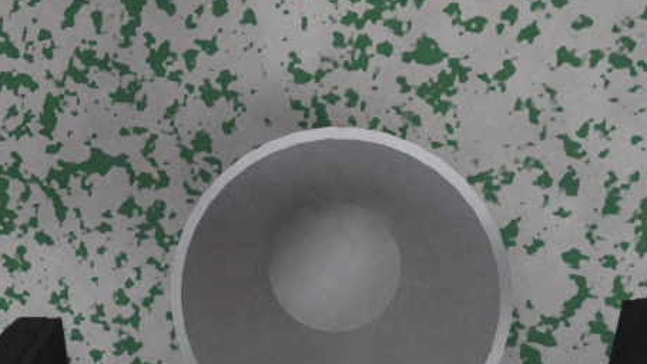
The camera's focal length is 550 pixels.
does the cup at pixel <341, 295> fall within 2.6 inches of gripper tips nope
